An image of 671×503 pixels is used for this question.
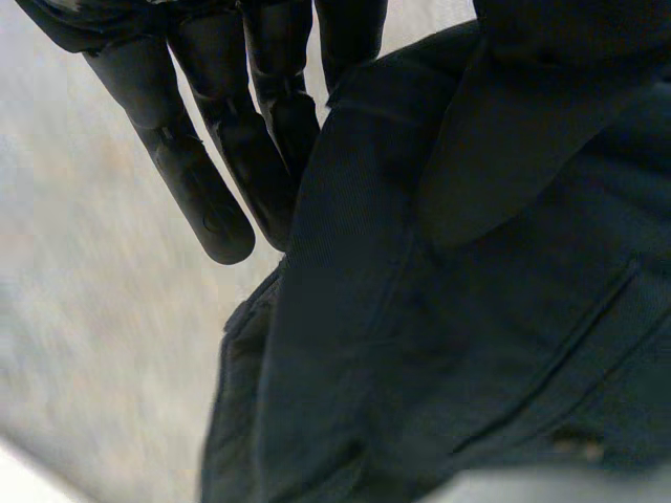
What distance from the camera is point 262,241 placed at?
1.792ft

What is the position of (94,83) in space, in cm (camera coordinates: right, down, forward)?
(-28.8, -20.5, 48.7)

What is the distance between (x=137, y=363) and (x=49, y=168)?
0.26 meters

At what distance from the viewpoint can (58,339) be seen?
49.4cm

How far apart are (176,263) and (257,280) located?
4.08 inches

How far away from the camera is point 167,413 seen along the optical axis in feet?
1.74

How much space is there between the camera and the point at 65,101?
1.577 ft

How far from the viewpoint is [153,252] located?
1.686 ft

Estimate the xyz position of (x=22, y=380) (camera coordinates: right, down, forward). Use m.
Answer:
(-0.375, 0.151, 0.487)

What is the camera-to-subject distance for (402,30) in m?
0.58

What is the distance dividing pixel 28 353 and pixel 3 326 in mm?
42

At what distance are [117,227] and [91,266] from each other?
0.185ft

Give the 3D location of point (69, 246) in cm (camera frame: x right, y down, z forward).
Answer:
(-32.0, -1.0, 49.0)

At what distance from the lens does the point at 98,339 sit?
0.50m

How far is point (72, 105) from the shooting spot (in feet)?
1.58

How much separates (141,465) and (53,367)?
0.17 meters

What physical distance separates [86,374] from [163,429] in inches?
4.62

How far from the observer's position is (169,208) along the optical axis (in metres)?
0.52
